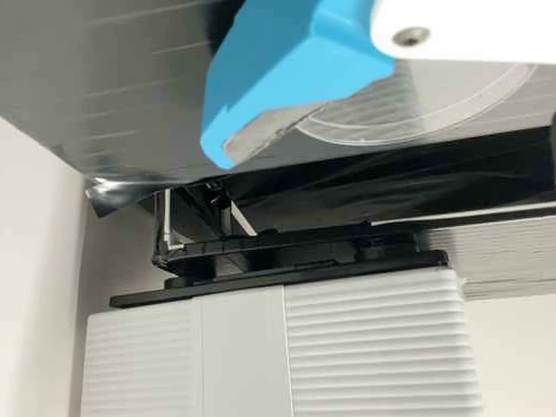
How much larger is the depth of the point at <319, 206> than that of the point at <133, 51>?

66.9 cm farther.

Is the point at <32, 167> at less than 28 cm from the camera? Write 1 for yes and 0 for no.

0

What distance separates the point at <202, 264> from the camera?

The depth is 48.3 cm.

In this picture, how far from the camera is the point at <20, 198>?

That's 42.9 cm.

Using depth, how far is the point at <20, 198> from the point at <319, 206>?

The distance is about 50.4 cm.

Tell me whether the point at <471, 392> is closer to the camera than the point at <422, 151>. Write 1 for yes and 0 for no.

1

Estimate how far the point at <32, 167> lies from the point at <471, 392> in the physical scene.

Roughly 41.0 cm in a straight line.

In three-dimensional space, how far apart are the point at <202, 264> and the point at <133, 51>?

It comes to 33.7 cm.

